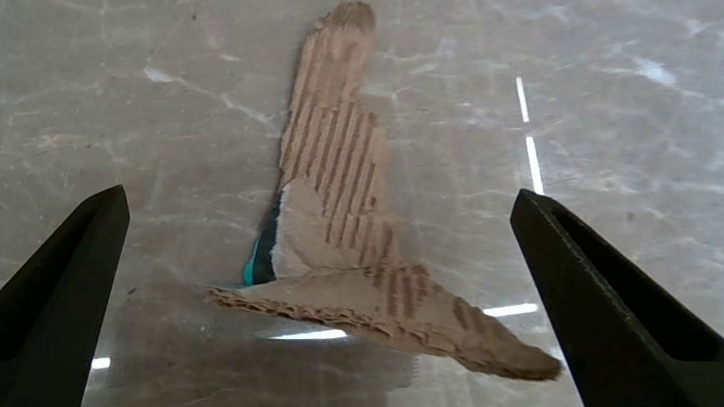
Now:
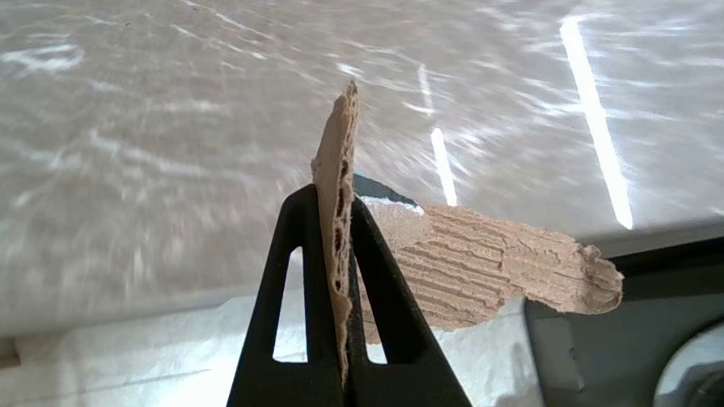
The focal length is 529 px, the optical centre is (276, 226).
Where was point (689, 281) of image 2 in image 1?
out of view
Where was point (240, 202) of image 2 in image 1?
out of view
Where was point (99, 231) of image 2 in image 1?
out of view
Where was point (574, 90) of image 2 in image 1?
out of view
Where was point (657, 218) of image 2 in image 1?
out of view
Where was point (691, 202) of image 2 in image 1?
out of view
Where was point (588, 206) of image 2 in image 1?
out of view
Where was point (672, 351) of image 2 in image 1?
out of view
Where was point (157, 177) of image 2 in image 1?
out of view
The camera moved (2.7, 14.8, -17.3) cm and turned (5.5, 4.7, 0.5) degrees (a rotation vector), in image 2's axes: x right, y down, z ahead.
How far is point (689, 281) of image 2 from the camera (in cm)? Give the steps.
In image 1: out of view, so can't triangulate
Depth ≈ 86.0 cm
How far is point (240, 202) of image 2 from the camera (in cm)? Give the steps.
In image 1: out of view, so can't triangulate
Depth ≈ 31.0 cm
